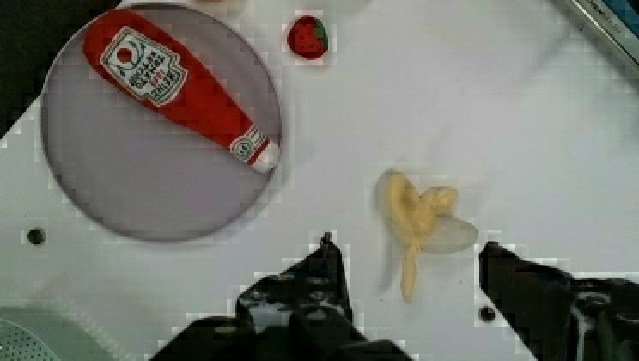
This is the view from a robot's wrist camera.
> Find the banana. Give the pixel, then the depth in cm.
(414, 219), 57.5 cm
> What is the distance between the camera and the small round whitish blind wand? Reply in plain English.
I don't see a small round whitish blind wand.
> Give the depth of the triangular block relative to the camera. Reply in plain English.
I don't see the triangular block anywhere in the frame.
